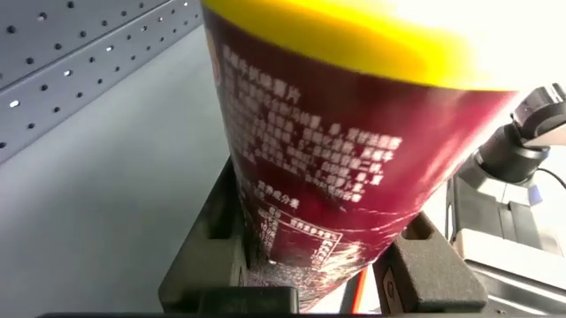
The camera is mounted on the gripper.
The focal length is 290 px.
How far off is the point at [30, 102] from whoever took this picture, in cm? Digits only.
23.7
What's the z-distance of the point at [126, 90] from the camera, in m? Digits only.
0.300
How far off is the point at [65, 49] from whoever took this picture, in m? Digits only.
0.250
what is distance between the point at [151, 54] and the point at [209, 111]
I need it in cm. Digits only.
11.7
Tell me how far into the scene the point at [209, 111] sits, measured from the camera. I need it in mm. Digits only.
300
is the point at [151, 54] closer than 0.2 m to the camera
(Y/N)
N.
